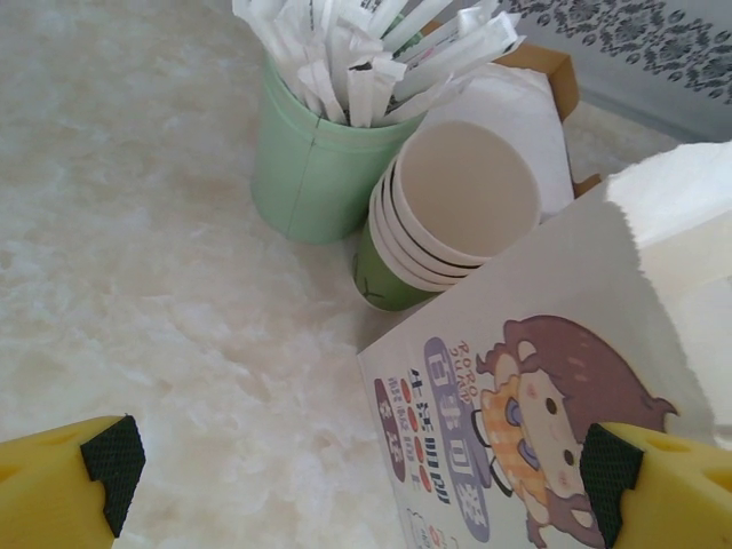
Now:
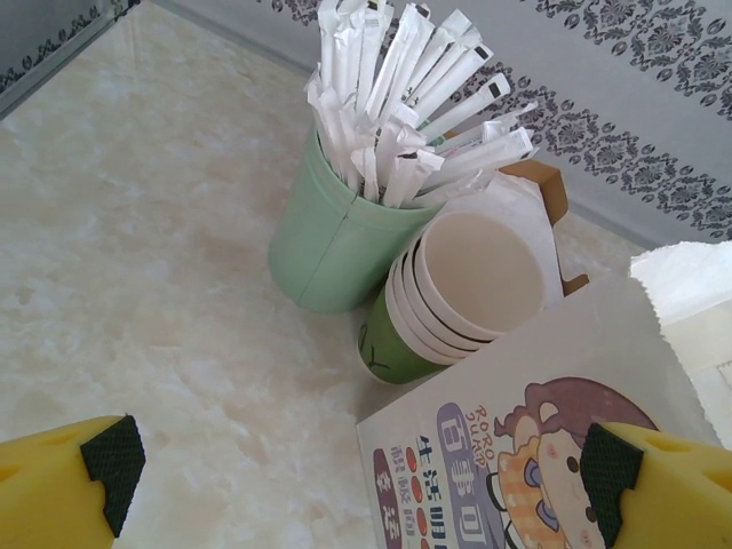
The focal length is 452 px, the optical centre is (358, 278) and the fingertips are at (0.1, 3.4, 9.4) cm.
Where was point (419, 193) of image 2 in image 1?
[390, 108]
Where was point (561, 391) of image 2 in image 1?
[538, 330]
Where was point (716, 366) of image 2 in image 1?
[725, 278]
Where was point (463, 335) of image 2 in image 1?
[450, 263]
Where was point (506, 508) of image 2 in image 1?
[490, 444]
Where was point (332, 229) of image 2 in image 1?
[302, 157]
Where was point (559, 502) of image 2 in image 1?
[539, 442]
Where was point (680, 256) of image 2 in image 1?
[679, 162]
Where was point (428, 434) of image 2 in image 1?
[418, 367]
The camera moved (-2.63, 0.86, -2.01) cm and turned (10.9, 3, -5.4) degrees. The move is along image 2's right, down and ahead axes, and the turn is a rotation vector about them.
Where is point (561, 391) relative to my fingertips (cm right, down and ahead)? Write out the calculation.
Same point in image 1: (538, 330)
Lens distortion: small
With the camera's turn undone = (538, 330) rotated by (-10.9, -3, 5.4) degrees = (508, 435)
Disparity in x = 508 - 561 = -53 px
Pixels from centre = 508 - 358 = 150 px
Depth = (focal length × move right - pixels from centre × move ahead) / disparity = (452 × (-2.63) - 150 × (-2.01)) / (-53) = (-1188.76 - (-301.5)) / (-53) = -887.26 / (-53) = 16.7 cm
Right of the camera = (x - centre x) × depth / focal length = (561 - 358) × 16.7 / 452 = 7.5 cm
Down from the camera = (y - centre y) × depth / focal length = (391 - 278) × 16.7 / 452 = 4.2 cm
From the fingertips = (right, down, depth) - fingertips = (7.5, 4.2, 16.7) - (0.1, 3.4, 9.4) = (7.4, 0.8, 7.3) cm
Is that point where the fingertips would close? no
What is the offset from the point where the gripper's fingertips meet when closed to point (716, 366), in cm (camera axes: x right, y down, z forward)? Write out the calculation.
Same point in image 1: (725, 278)
Lens distortion: small
With the camera's turn undone = (725, 278) rotated by (-10.9, -3, 5.4) degrees = (690, 396)
Disparity in y = 396 - 366 = 30 px
Pixels from centre = 396 - 278 = 118 px
Depth = (focal length × move down - pixels from centre × move ahead) / disparity = (452 × 0.86 - 118 × (-2.01)) / 30 = (388.72 - (-237.18)) / 30 = 625.9 / 30 = 20.9 cm
Right of the camera ≈ 16.8 cm
Down from the camera ≈ 4.1 cm
From the fingertips = (right, down, depth) - fingertips = (16.8, 4.1, 20.9) - (0.1, 3.4, 9.4) = (16.7, 0.7, 11.5) cm
Is that point where the fingertips would close? no
